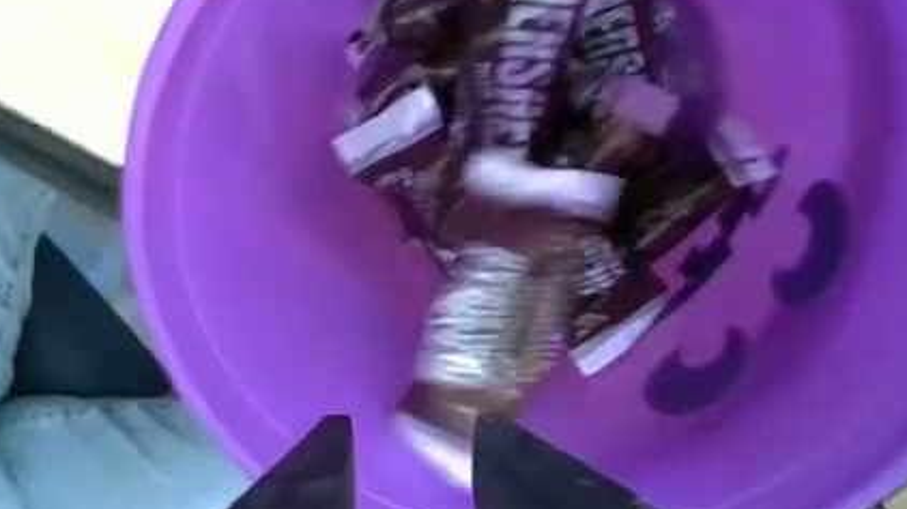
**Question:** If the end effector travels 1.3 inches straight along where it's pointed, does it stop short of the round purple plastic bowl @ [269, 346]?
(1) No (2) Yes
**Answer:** 2

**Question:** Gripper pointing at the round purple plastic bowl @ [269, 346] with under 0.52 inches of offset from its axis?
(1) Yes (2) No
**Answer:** 2

